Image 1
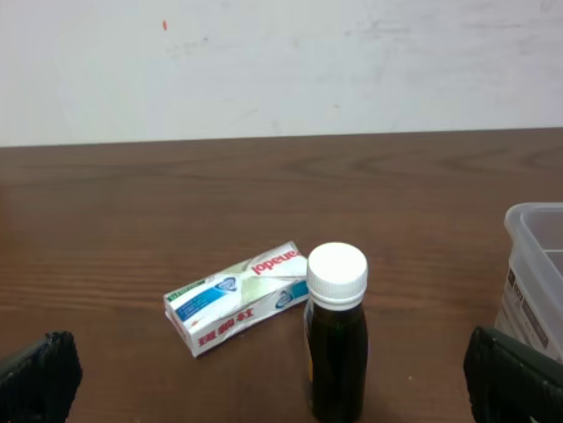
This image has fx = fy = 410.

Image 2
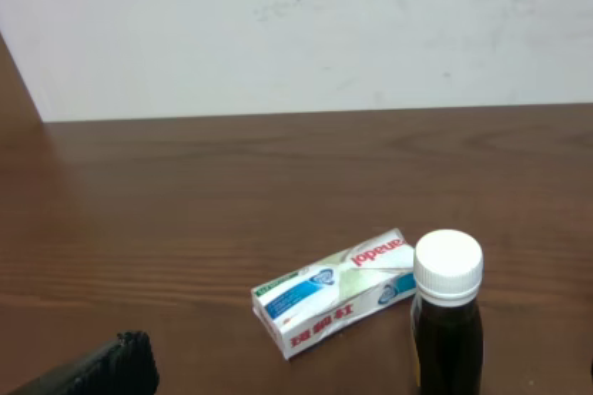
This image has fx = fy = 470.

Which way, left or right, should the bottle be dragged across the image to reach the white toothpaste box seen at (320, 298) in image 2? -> Left
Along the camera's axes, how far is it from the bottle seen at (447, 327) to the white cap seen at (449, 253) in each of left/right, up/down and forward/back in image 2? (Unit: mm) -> 1 millimeter right, 33 millimeters up, 3 millimeters back
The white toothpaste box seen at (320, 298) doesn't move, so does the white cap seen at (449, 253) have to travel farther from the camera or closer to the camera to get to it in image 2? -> Farther
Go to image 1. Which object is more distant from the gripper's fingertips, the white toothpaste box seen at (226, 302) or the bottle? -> The white toothpaste box
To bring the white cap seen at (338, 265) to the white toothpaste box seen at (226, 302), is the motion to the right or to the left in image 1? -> Left
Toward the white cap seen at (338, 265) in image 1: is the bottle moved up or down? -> Up
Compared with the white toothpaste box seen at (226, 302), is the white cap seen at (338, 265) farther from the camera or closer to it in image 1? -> Closer
